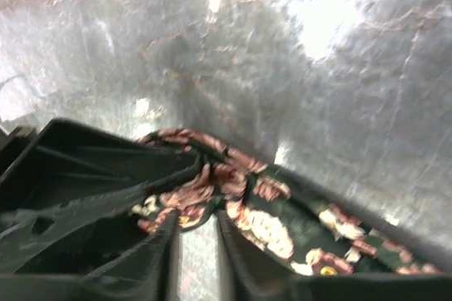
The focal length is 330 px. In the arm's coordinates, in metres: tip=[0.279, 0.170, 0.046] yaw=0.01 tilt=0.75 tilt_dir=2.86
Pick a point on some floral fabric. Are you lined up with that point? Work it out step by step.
Floral fabric: at (289, 221)
Going straight down, the gripper lands at: (235, 188)
Error right in the picture ≈ 0.031 m
Error up in the picture ≈ -0.003 m
Picture right, in the arm's axes = (cos(yaw), sin(yaw)) = (cos(0.01), sin(0.01)) = (1.000, 0.010)
Picture up, in the arm's axes = (-sin(yaw), cos(yaw)) = (-0.010, 1.000)
Move = error right × picture right + error up × picture up = 0.031 × (1.000, 0.010) + (-0.003) × (-0.010, 1.000) = (0.031, -0.003) m
Goal = tip + move = (0.279, 0.170) + (0.031, -0.003) = (0.310, 0.167) m
Length of the move = √(0.031² + (-0.003)²) = 0.031 m
Lined up (within 0.02 m)? 0.031 ≥ 0.02, so no
